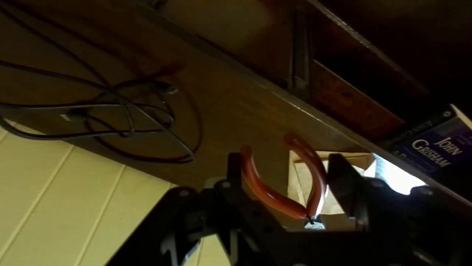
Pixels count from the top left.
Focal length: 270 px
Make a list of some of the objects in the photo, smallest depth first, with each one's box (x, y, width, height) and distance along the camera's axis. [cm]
1. black cable: [0, 1, 202, 163]; 30.7 cm
2. John Grisham book: [381, 105, 91, 68]; 43.2 cm

